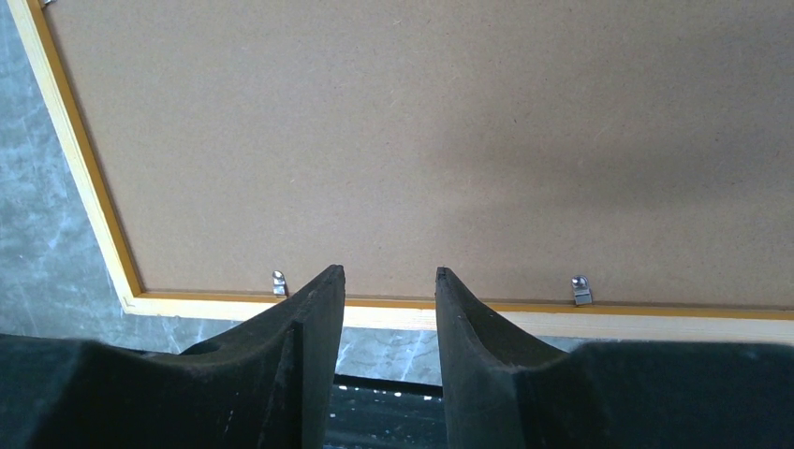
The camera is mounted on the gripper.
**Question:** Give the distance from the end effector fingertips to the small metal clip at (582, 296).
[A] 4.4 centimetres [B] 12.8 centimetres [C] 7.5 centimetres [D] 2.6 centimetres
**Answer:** B

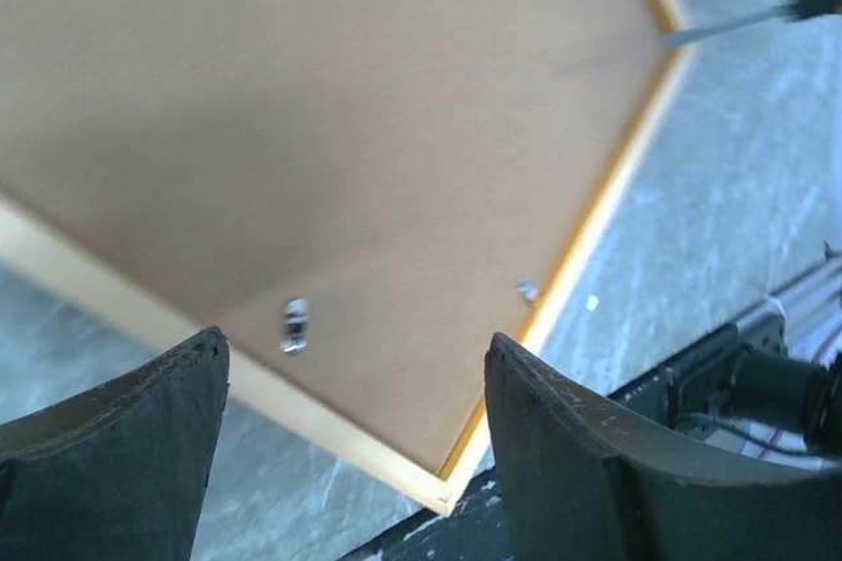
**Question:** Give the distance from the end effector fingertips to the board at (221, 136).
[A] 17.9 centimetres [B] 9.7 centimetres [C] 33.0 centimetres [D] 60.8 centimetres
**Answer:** B

